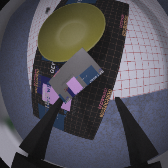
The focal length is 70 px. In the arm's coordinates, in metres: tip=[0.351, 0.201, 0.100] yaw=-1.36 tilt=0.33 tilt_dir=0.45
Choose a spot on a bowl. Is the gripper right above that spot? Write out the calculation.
Bowl: pixel (70, 31)
Spot straight below the gripper: (92, 90)
Offset right in the image ≈ -0.060 m
Offset up in the image ≈ 0.167 m
Image right, in the arm's axes = (cos(yaw), sin(yaw)) = (cos(-1.36), sin(-1.36)) = (0.209, -0.978)
Image up, in the arm's axes = (-sin(yaw), cos(yaw)) = (0.978, 0.209)
Move = offset right × image right + offset up × image up = -0.060 × (0.209, -0.978) + 0.167 × (0.978, 0.209) = (0.151, 0.094) m
Target = tip + move = (0.351, 0.201) + (0.151, 0.094) = (0.502, 0.295) m
Length of the move = √(0.151² + 0.094²) = 0.178 m
Lined up (within 0.02 m)? 0.178 ≥ 0.02, so no
